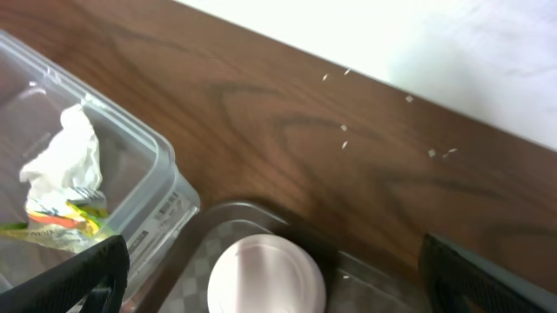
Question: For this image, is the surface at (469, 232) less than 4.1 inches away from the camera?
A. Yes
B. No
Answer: B

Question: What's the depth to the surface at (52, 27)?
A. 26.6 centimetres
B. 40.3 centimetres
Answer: B

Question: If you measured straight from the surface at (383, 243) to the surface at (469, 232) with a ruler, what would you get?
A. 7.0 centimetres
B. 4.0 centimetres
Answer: A

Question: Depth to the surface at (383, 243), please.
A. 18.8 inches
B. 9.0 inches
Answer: B

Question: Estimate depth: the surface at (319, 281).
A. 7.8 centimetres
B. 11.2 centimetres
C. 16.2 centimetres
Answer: C

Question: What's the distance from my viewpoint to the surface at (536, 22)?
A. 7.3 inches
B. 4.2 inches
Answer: A

